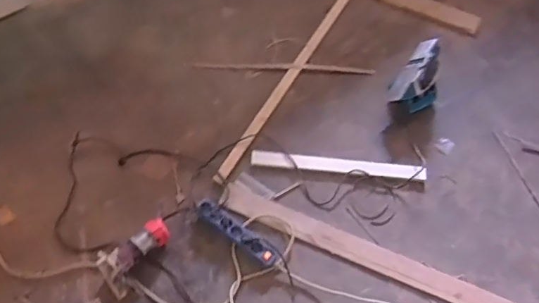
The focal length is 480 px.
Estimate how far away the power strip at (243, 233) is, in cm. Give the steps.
Edge pixels: (198, 202), (276, 262)
Actual span ≈ 31.1 cm
Apparent span = √((276 - 198)² + (262 - 202)²) = 98 px
Distance = focal length × actual span / apparent span = 480 × 31.1 / 98 = 152.3 cm
